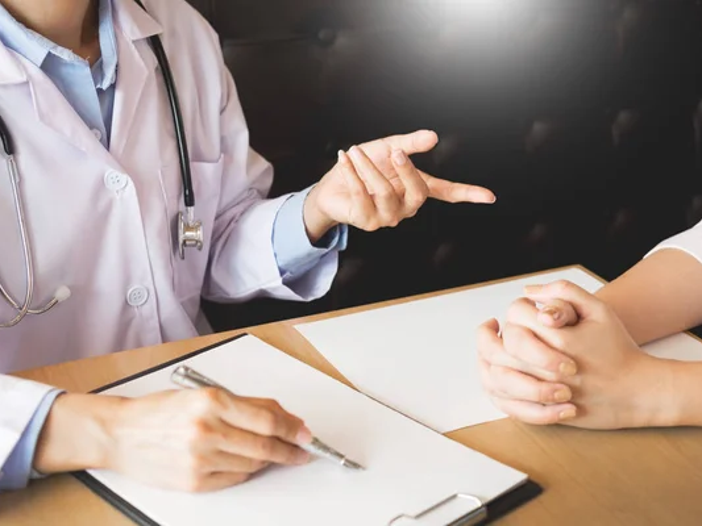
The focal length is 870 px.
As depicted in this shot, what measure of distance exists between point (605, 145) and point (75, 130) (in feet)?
3.21

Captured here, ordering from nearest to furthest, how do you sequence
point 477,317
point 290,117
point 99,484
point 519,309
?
point 99,484
point 519,309
point 477,317
point 290,117

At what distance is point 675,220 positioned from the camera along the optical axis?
1650mm

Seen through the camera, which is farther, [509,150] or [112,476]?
[509,150]

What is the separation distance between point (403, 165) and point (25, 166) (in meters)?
0.38

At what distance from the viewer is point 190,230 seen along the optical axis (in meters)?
0.99

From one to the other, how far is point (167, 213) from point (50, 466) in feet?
1.44

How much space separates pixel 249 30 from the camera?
1235 mm

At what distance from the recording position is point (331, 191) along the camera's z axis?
3.17ft

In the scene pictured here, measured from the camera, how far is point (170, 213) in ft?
3.33

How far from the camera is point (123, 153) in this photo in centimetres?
96

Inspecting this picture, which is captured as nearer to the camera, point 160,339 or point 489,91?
point 160,339

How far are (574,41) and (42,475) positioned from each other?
1153mm

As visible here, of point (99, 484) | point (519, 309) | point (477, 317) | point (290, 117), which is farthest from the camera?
point (290, 117)

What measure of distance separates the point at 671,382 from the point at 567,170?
0.86m

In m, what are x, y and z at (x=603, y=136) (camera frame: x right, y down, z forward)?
(0.44, -0.22, 1.53)

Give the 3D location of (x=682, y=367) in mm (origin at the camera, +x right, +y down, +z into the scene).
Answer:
(278, 88, 733)

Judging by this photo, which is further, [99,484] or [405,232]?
[405,232]

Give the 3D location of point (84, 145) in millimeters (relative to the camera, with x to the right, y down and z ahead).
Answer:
(-277, -123, 899)

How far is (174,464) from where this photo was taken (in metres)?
0.60

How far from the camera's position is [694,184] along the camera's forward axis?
1.62 meters

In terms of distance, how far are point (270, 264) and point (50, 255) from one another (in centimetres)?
27

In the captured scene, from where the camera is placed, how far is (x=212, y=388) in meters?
0.62
